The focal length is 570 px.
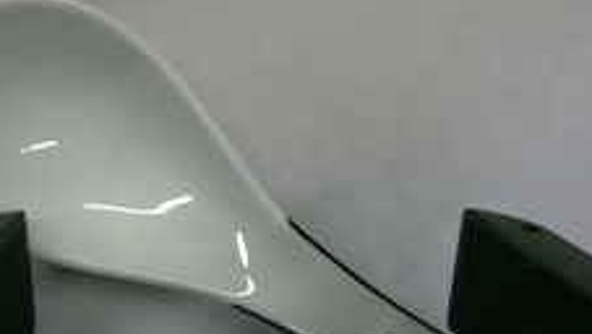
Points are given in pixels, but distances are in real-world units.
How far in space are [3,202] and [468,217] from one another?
73 millimetres

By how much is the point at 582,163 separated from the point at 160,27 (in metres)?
0.10

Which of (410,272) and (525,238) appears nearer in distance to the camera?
(525,238)

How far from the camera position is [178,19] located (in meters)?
0.12

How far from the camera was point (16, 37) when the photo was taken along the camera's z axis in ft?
0.26

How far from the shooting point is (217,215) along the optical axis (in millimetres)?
91

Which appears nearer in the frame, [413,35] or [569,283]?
[569,283]

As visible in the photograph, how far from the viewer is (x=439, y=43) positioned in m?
0.14

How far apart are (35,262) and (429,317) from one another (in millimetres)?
81

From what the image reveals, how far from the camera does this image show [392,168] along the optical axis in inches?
5.01

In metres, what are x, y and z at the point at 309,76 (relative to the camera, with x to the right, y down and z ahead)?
(0.002, -0.019, 0.125)

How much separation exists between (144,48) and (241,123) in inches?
1.40

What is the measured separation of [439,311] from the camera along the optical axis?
0.12 meters

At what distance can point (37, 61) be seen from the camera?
0.265ft

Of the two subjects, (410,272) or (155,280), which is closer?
(155,280)

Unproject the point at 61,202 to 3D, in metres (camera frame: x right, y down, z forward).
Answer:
(-0.037, 0.005, 0.085)

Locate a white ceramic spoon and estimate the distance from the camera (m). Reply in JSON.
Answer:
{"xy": [89, 150], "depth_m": 0.086}

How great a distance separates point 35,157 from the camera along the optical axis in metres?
0.08
